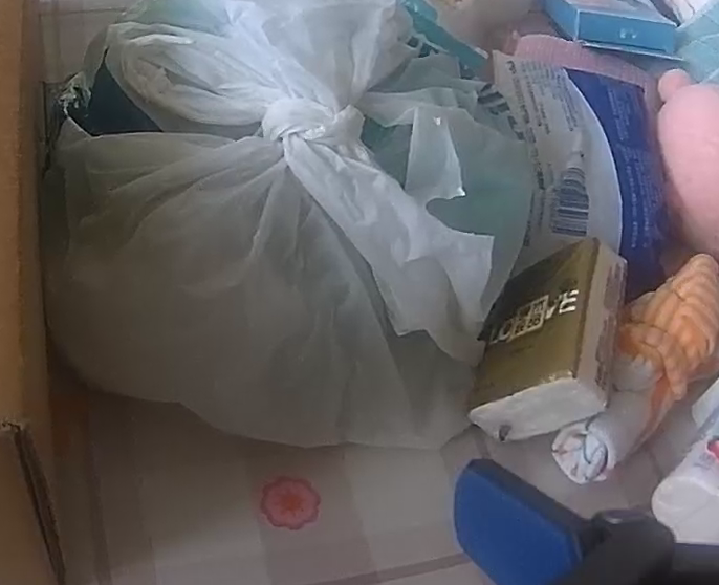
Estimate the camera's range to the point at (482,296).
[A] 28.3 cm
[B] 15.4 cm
[A]

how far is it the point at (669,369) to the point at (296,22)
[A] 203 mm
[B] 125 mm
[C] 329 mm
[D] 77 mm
[A]

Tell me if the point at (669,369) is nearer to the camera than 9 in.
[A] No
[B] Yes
[A]

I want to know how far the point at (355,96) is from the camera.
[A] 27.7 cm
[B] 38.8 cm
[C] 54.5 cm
[A]

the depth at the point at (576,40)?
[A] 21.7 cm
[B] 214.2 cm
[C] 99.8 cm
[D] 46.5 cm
[D]

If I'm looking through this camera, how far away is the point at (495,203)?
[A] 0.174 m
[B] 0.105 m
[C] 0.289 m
[C]

